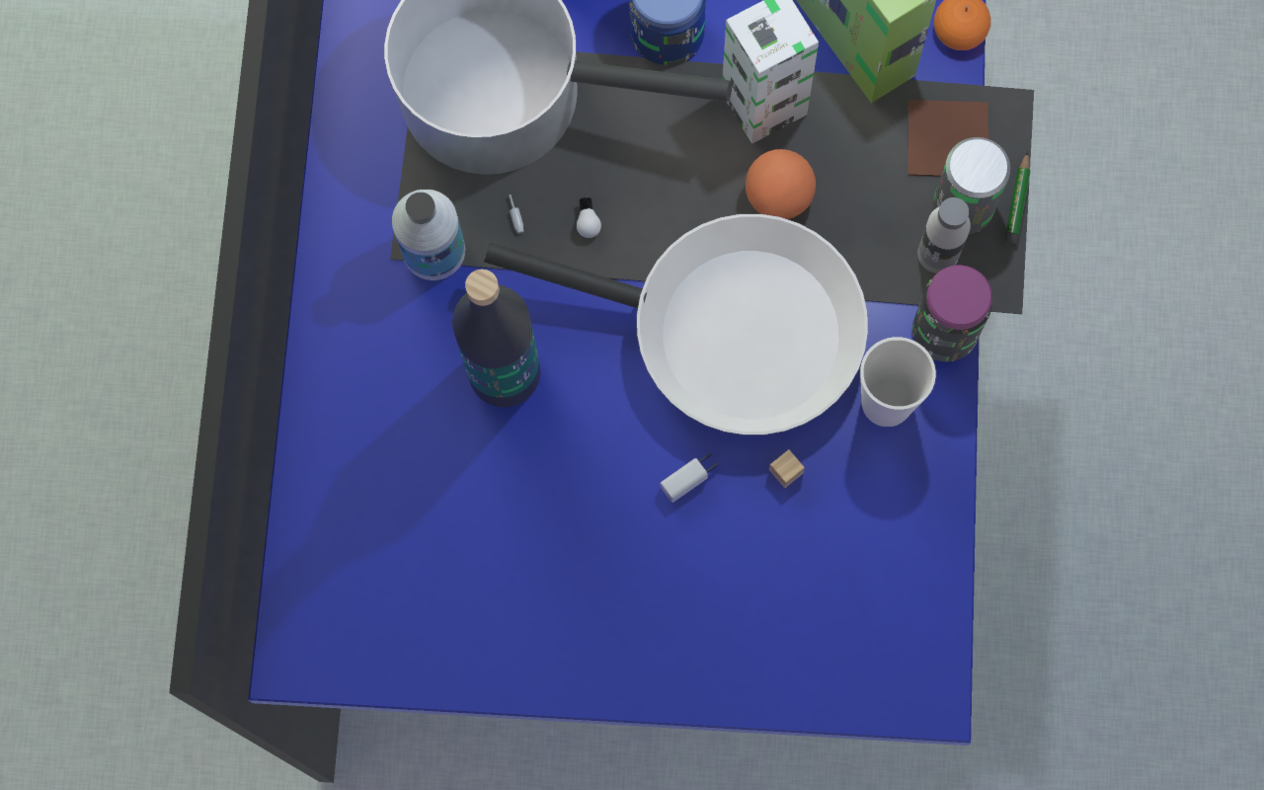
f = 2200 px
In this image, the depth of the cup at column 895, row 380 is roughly 2.3m.
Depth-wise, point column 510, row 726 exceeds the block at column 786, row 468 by 0.8m.
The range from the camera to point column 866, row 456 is 2.3m.
